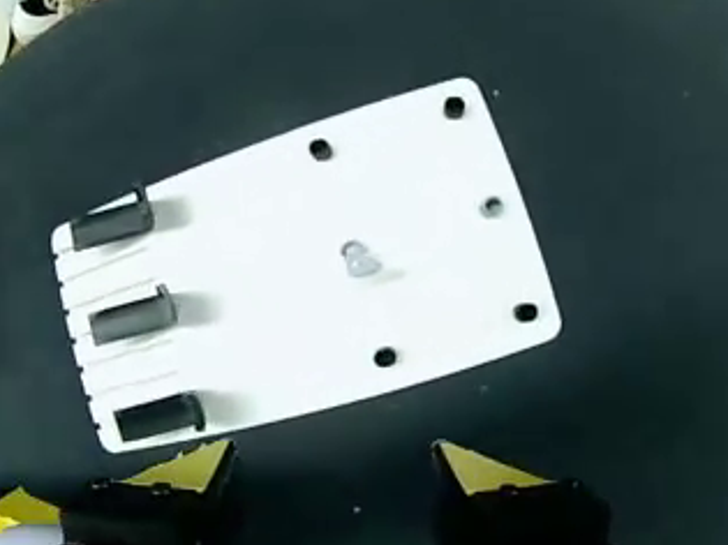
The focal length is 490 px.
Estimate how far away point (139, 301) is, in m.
0.27
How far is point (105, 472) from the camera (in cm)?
29.5
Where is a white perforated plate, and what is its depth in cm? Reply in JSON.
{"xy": [287, 319], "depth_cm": 27.4}
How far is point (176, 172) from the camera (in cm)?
29.9
